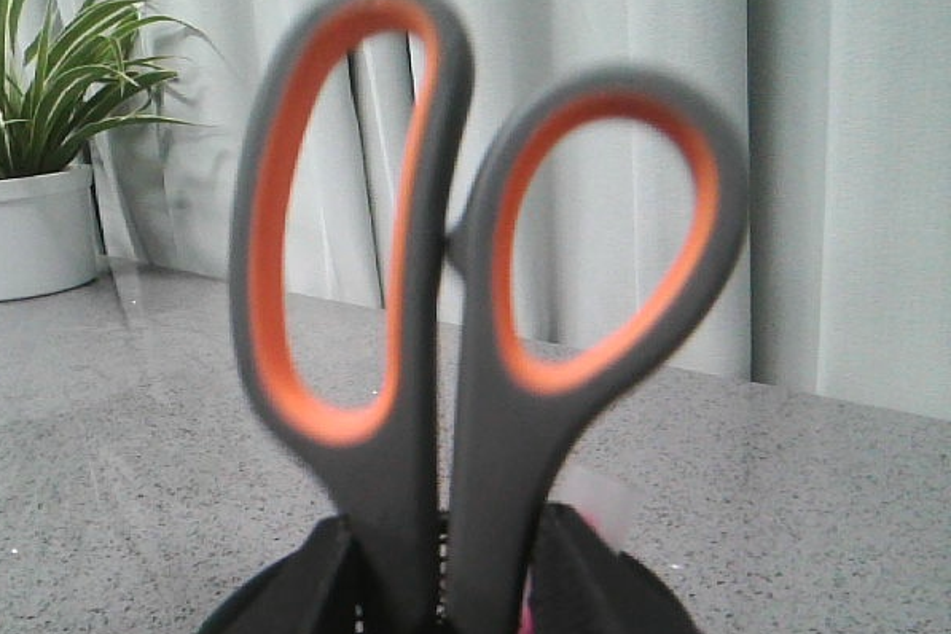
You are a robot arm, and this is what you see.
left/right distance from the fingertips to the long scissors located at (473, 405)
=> Right: 0.003m
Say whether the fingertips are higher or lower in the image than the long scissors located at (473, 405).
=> Lower
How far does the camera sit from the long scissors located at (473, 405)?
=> 0.100m
